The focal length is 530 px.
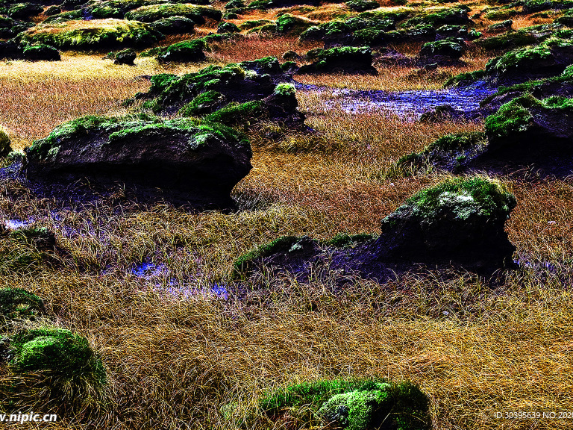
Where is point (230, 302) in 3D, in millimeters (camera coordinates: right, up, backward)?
(-591, -920, -5600)

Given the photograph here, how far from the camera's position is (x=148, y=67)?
26.2 meters

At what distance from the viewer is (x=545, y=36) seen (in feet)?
92.4

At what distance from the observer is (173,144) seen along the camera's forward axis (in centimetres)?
833

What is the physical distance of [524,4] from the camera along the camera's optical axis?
43158mm

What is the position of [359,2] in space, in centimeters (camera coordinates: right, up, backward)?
(652, 1883, -4744)

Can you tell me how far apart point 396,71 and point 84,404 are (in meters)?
23.3

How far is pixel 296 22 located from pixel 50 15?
27233 millimetres

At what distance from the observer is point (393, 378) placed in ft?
13.8

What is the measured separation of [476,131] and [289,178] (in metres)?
5.15

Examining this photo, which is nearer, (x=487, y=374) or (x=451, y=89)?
(x=487, y=374)

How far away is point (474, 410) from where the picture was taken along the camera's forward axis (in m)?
3.87

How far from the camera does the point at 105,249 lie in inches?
268

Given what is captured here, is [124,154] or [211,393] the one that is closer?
[211,393]

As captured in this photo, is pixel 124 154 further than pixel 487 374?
Yes

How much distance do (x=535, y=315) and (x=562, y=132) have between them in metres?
6.33

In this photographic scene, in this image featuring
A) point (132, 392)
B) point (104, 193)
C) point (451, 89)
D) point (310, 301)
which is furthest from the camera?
point (451, 89)

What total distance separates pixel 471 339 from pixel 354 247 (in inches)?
81.8

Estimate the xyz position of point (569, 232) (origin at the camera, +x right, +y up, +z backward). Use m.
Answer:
(3.75, -0.23, -7.11)

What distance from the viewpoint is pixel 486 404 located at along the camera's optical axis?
3.91m

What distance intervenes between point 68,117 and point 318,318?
12129mm

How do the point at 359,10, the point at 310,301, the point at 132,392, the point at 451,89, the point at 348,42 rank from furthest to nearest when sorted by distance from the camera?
1. the point at 359,10
2. the point at 348,42
3. the point at 451,89
4. the point at 310,301
5. the point at 132,392

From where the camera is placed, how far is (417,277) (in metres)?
5.83
